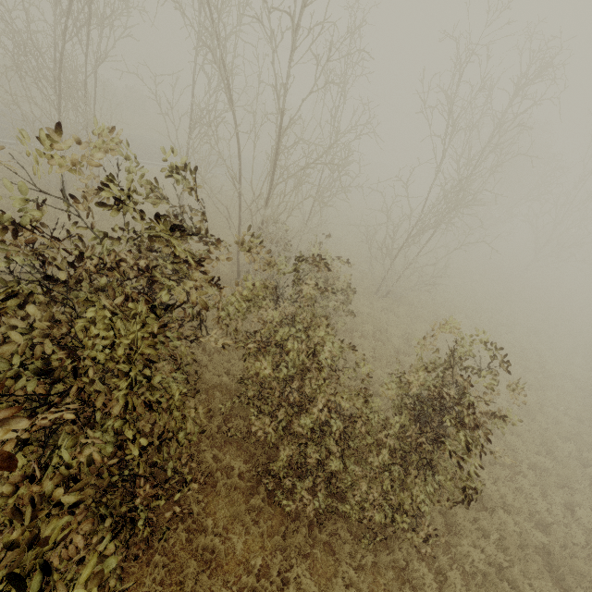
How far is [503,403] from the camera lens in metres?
11.7

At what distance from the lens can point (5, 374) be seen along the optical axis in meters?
2.42

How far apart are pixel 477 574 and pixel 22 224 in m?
10.3

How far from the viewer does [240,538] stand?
581 cm

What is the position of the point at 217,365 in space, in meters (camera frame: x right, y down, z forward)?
(-2.31, 2.07, 8.77)

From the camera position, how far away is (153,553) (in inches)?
211

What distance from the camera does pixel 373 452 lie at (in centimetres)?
523

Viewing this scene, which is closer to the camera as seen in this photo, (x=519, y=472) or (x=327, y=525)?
(x=327, y=525)

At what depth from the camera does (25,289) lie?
2.98 m

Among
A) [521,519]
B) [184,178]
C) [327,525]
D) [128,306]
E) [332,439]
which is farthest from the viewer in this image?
[521,519]

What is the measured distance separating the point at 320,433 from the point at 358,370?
16.3ft

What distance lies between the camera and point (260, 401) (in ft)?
21.4

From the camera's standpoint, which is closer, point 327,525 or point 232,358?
point 327,525

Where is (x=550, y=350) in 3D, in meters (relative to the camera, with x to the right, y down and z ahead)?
(15.17, 3.22, 17.62)

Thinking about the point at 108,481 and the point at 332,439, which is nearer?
the point at 108,481

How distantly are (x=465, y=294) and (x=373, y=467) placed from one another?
17.9 m

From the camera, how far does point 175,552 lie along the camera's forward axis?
543 cm

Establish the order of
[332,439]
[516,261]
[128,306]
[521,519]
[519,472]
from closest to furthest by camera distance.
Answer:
[128,306] < [332,439] < [521,519] < [519,472] < [516,261]

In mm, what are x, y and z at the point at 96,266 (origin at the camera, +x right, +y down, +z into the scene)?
(-2283, -334, 3391)

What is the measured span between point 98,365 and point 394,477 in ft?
18.0

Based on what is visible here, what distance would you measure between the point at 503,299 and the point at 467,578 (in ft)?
63.1
